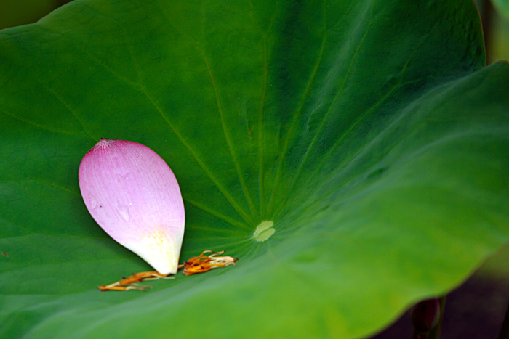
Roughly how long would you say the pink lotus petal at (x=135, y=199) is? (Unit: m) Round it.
approximately 0.09 metres
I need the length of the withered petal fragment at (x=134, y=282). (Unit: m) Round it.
approximately 0.04 metres
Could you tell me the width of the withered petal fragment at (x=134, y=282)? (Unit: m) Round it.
approximately 0.01 metres
